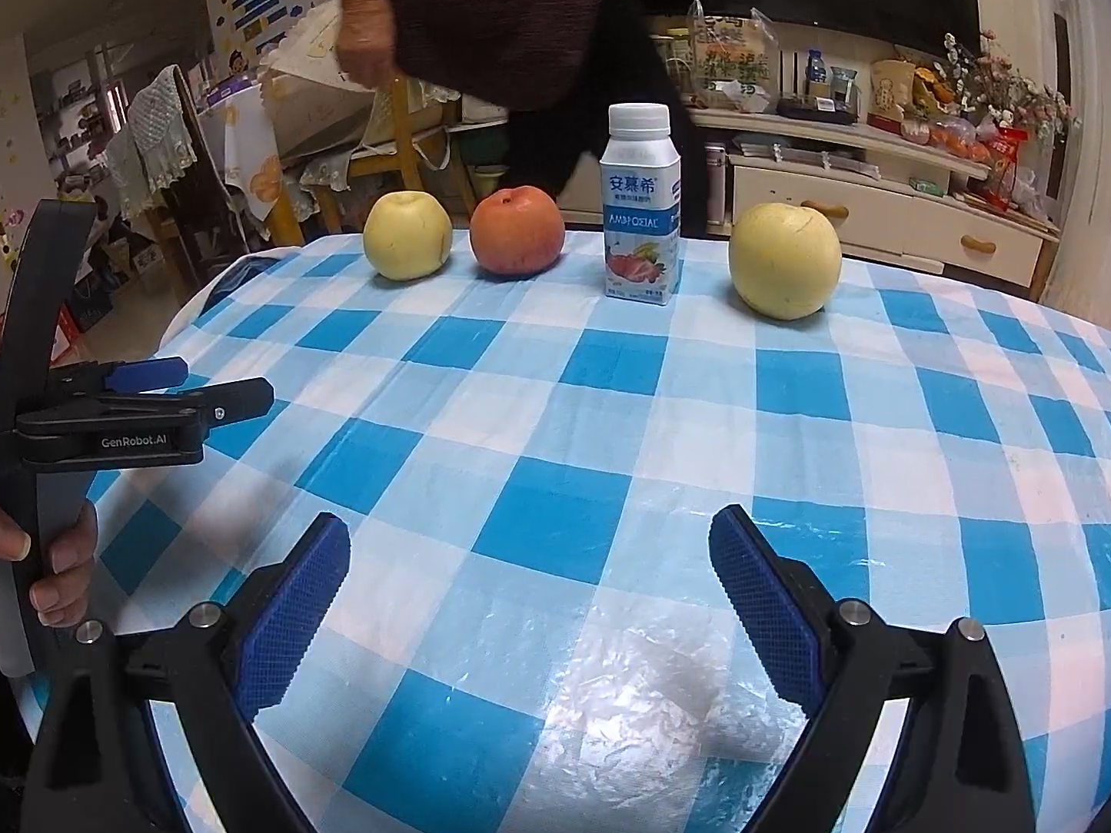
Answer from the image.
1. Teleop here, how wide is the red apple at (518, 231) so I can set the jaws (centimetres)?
Roughly 7.6 cm
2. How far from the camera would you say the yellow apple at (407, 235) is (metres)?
Roughly 0.365 m
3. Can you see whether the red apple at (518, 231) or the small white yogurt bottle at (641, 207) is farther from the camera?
The red apple
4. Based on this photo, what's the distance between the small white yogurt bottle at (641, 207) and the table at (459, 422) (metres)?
Roughly 0.174 m
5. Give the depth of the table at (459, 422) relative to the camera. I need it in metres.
Roughly 0.253 m
